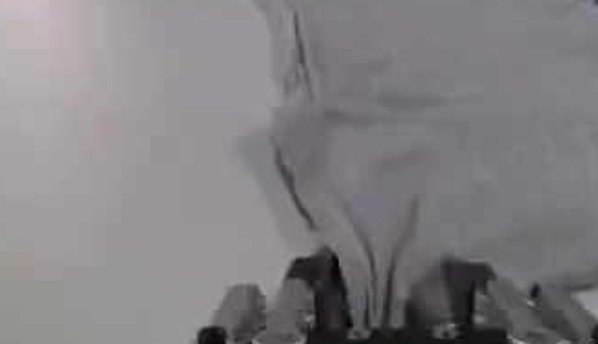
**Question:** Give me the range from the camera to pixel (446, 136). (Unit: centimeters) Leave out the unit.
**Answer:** 29.9

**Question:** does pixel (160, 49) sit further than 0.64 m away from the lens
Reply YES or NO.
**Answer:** NO

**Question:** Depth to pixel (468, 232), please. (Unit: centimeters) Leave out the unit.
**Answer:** 24.7

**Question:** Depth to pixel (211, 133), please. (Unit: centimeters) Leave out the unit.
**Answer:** 30.2

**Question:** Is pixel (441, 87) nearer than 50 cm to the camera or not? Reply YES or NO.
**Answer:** YES

